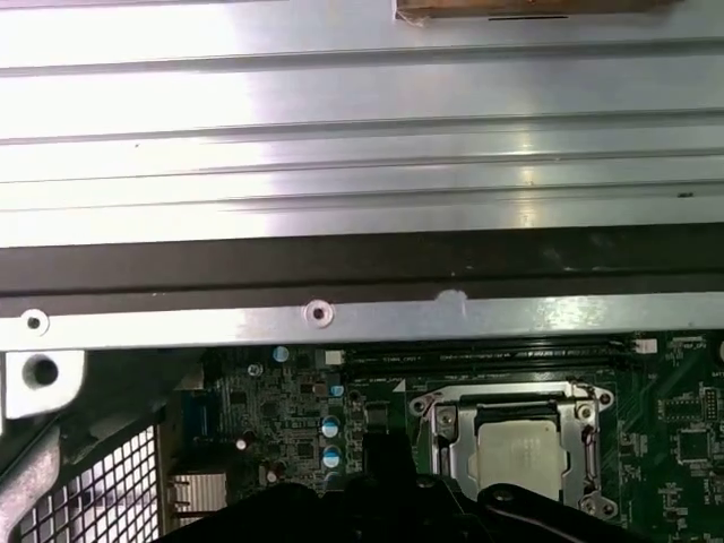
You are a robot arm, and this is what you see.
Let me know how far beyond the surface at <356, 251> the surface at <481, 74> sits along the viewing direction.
Looks like 6.9 in.
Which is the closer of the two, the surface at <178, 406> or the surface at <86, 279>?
The surface at <86, 279> is nearer.
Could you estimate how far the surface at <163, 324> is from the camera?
That's 3.0 in.
